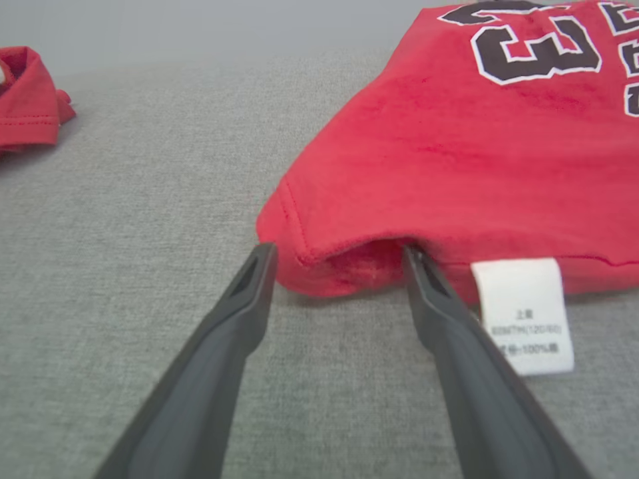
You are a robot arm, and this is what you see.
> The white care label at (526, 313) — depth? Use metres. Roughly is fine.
0.09 metres, roughly.
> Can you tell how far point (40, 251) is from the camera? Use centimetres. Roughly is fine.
Close to 16 centimetres.
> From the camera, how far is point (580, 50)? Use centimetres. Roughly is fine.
It's about 18 centimetres away.
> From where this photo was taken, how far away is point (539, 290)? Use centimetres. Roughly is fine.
Maybe 9 centimetres.
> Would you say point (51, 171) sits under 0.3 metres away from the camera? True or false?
true
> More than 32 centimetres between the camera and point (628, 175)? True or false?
false
